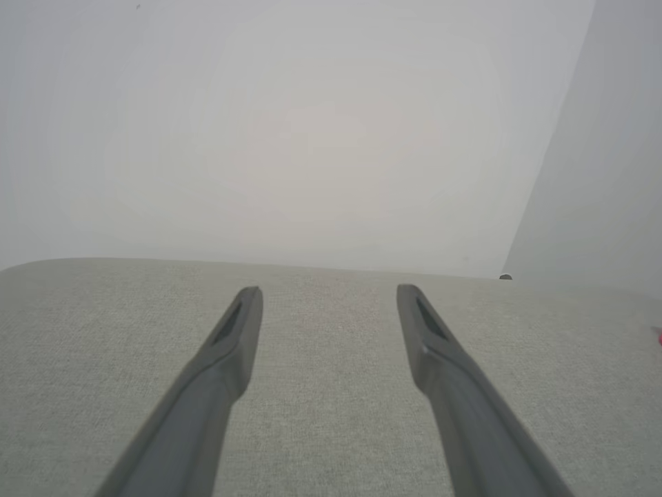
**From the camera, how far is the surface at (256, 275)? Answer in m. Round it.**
Roughly 0.46 m

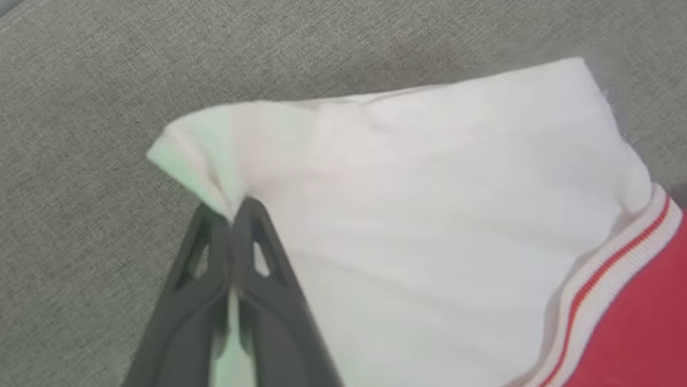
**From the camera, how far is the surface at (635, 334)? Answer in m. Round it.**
Roughly 0.20 m

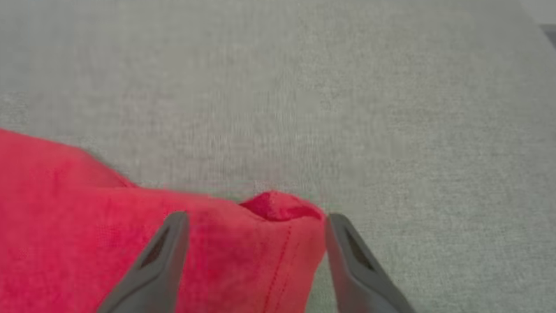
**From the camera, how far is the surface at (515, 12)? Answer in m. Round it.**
Roughly 0.28 m

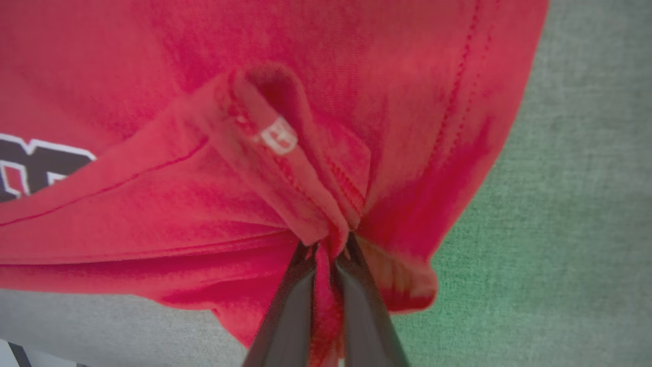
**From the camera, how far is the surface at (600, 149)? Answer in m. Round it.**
Roughly 0.06 m

